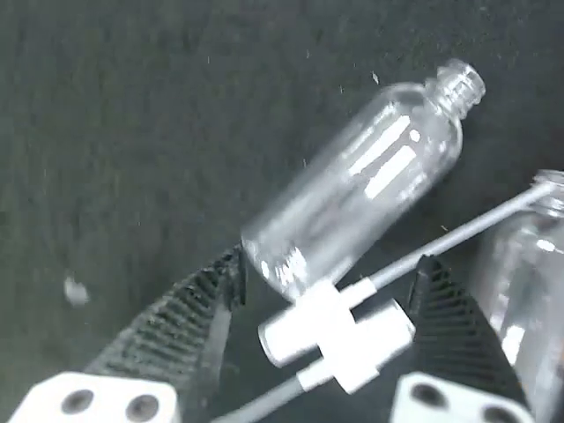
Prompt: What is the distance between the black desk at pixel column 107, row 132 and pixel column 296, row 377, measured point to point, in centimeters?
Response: Looks like 15.1cm.

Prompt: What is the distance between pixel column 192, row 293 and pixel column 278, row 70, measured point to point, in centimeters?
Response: Looks like 11.3cm.

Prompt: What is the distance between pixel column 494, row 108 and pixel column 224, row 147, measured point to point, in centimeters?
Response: Looks like 11.9cm.

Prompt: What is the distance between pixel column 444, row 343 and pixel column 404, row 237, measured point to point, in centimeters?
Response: Looks like 9.5cm.

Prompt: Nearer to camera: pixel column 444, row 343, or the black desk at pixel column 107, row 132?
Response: That's pixel column 444, row 343.

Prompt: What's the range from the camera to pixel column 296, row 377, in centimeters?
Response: Around 19.8cm.

